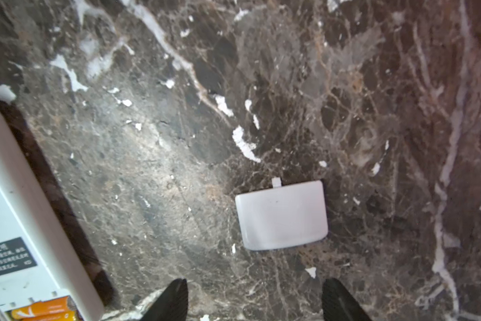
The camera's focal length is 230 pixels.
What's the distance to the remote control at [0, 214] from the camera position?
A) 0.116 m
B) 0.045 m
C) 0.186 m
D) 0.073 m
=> A
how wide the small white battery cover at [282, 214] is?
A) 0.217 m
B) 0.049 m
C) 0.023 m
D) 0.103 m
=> B
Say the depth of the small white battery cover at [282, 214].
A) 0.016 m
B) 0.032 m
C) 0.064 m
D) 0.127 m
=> D
